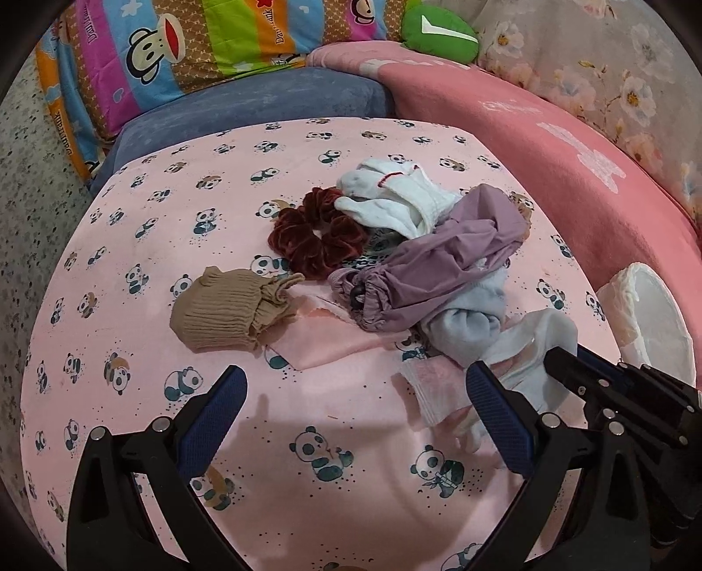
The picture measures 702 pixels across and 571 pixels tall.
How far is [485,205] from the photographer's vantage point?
15.5cm

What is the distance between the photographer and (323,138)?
32.2cm

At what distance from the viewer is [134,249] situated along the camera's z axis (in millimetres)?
206

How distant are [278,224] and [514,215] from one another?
178 mm

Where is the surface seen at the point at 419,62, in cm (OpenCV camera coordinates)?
(19.2, -69.3, 60.0)

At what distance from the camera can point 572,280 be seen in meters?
0.214

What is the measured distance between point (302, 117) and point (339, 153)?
1.071 feet

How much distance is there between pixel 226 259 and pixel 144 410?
13.7 centimetres

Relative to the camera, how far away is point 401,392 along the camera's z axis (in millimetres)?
154

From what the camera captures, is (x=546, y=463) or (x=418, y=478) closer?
(x=546, y=463)

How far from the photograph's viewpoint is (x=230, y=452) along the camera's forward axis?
0.126 m

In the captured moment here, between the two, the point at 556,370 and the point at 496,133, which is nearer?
the point at 556,370

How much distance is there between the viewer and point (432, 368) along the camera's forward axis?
0.463ft

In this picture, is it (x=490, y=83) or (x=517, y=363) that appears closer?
(x=517, y=363)

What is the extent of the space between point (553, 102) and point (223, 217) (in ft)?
3.908

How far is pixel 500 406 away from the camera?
3.09 inches

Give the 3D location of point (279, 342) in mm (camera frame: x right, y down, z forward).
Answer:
(-49, 35, 165)
